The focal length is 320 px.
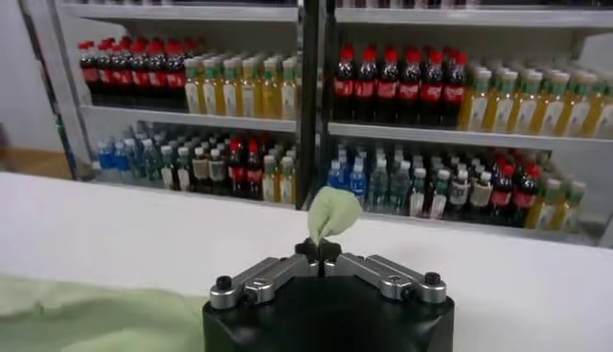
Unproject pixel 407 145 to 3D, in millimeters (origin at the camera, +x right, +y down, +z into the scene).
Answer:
(391, -136, 1274)

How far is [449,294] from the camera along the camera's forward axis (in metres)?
0.303

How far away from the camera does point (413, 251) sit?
361 mm

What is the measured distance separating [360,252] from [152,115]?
1.096m

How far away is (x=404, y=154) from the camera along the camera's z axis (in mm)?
1233

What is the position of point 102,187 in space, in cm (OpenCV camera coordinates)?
(-31.4, 1.2, 47.8)

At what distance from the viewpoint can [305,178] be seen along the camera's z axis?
112.5cm

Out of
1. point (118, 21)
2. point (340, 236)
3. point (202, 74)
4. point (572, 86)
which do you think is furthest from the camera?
point (118, 21)

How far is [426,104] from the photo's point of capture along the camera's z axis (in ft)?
3.403

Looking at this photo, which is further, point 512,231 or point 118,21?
point 118,21

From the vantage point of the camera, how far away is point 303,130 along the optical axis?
103.6 centimetres

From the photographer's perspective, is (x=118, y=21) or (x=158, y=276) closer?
(x=158, y=276)

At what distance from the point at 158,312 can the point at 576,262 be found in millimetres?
433

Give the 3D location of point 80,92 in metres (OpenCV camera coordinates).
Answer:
(-0.931, -0.356, 1.278)

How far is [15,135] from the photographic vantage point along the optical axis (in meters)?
1.942

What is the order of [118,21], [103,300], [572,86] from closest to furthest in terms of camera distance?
[103,300], [572,86], [118,21]

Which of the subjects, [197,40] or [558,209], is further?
[197,40]

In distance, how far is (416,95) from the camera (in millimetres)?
1027

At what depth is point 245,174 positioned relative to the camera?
4.045 feet

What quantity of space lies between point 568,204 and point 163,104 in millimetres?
1469

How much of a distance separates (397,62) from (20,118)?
2211 millimetres

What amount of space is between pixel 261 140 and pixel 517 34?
1.047 m

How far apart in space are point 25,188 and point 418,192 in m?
1.032
